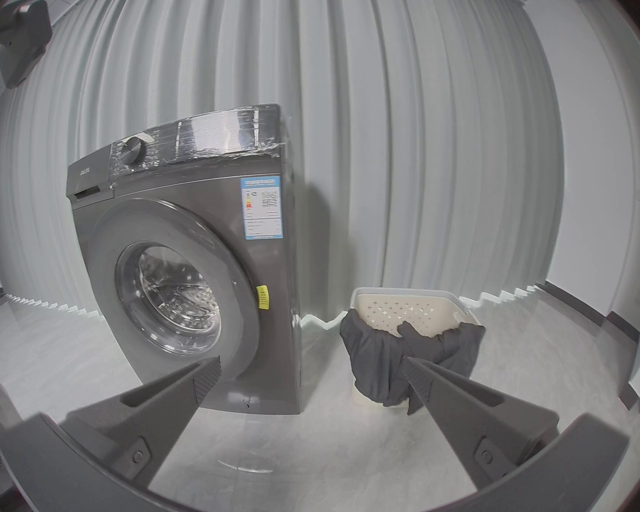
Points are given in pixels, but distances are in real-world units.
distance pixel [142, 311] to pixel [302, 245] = 701 millimeters
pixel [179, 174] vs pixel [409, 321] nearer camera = pixel [179, 174]
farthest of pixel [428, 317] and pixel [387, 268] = pixel [387, 268]
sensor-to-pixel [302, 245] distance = 949 millimeters
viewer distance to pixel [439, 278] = 1067 millimeters
